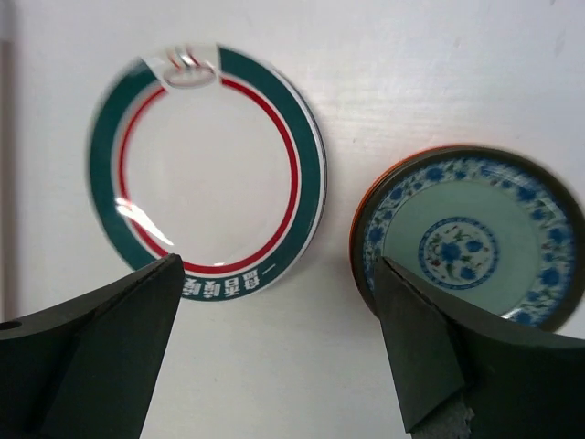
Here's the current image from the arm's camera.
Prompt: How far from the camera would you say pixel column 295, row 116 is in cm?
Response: Approx. 25.0 centimetres.

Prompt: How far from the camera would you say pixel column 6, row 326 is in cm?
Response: Approx. 7.6 centimetres.

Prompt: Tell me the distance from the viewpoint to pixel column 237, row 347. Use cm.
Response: Approx. 33.2 centimetres.

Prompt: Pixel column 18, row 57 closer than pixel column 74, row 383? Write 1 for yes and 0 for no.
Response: 0

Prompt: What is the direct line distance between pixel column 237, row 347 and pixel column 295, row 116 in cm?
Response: Approx. 21.4 centimetres.

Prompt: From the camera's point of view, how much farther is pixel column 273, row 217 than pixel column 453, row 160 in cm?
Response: Approx. 5.1 centimetres.

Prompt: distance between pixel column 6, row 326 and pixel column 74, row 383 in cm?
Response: Approx. 1.9 centimetres.

